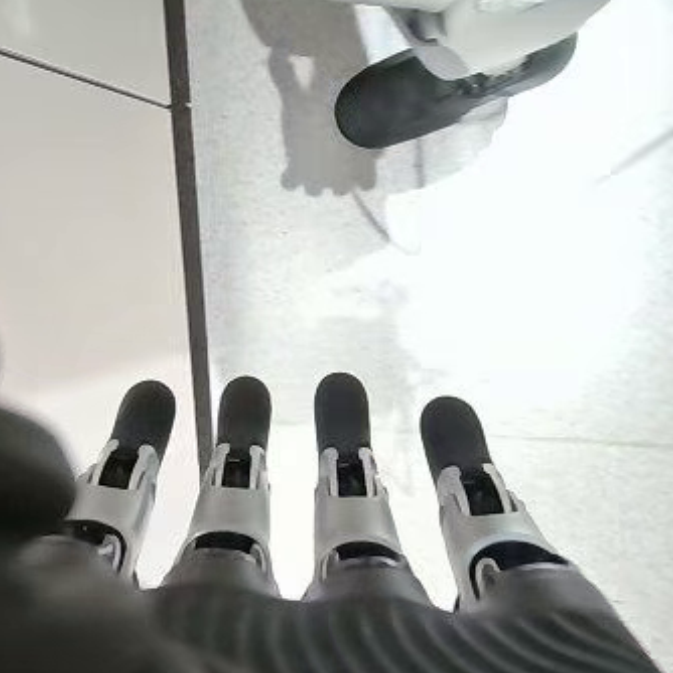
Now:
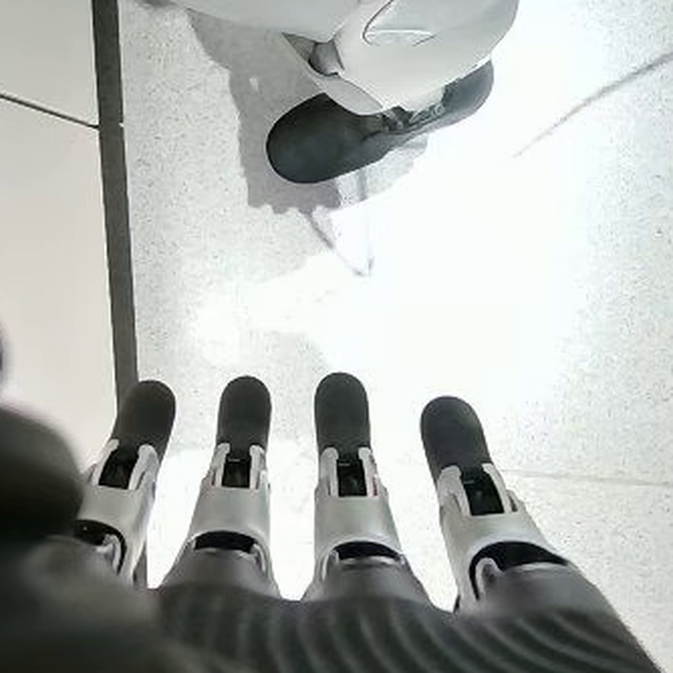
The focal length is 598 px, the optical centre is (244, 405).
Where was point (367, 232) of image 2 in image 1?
[439, 200]
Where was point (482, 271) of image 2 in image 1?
[561, 234]
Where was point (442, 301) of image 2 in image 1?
[518, 267]
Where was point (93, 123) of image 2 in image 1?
[166, 104]
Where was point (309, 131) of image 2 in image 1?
[378, 100]
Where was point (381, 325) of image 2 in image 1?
[454, 294]
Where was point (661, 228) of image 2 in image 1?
out of view
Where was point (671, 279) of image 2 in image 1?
out of view
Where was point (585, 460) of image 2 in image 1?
out of view
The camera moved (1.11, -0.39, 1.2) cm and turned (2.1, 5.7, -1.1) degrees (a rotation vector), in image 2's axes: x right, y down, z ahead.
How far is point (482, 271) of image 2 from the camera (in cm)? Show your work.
Match in image 1: (561, 234)
Lens distortion: small
Without the rotation = (561, 234) rotated by (-2.1, -5.7, 1.1) degrees = (489, 270)
Parallax in x = 489 - 482 = 7 px, too small to triangulate
Depth: about 53.9 cm
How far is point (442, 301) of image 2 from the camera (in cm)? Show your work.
Match in image 1: (518, 267)
Lens distortion: small
Without the rotation = (518, 267) rotated by (-2.1, -5.7, 1.1) degrees = (449, 299)
Parallax in x = 449 - 442 = 7 px, too small to triangulate
Depth: about 55.3 cm
